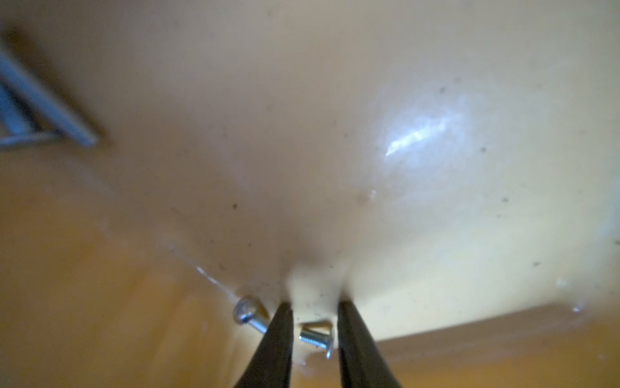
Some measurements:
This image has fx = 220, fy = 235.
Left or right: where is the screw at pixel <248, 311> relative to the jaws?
left
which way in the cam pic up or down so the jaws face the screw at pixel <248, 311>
up
